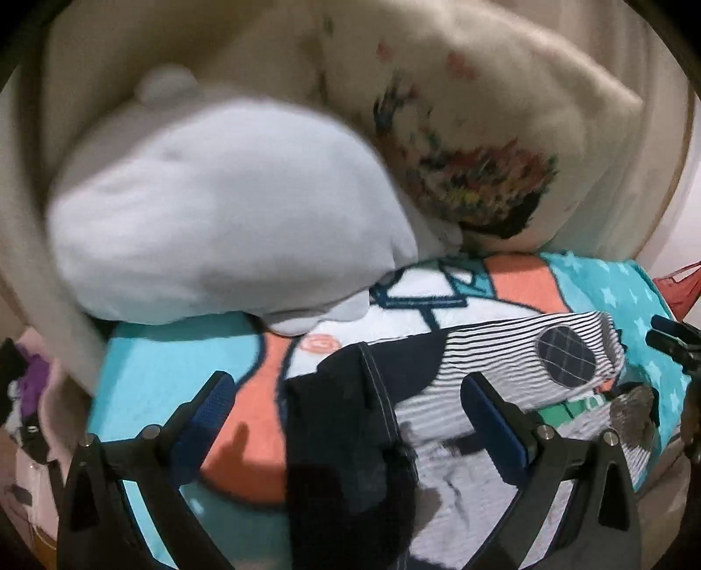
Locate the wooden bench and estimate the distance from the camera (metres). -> I can't answer that: there isn't a wooden bench in the photo.
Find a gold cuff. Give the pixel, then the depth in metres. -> I can't answer that: there isn't a gold cuff in the photo.
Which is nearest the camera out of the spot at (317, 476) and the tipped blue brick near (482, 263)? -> I can't spot any tipped blue brick.
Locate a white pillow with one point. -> (219, 219)
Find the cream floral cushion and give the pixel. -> (482, 153)
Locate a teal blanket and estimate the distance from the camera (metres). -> (175, 364), 0.21 m
